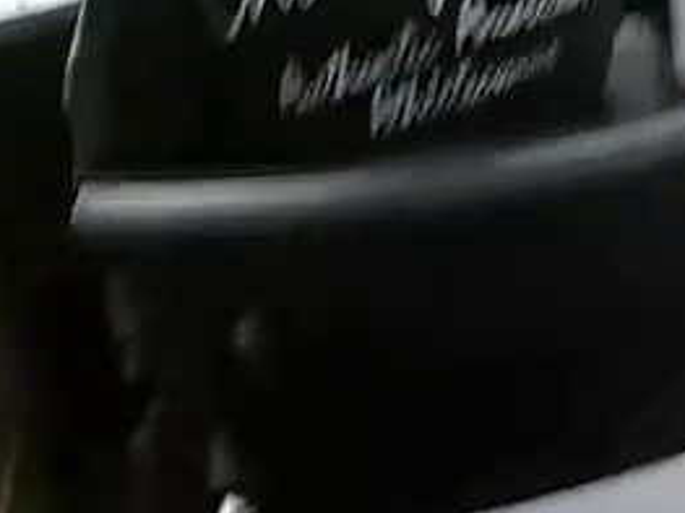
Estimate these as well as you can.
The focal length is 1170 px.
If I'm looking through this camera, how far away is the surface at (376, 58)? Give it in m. 0.857 m
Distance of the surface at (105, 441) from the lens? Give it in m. 1.769 m
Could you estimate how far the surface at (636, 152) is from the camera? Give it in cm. 51.3 cm
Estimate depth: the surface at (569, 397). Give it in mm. 727 mm
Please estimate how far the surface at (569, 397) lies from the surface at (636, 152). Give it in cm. 25.2 cm
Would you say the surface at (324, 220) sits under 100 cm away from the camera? Yes
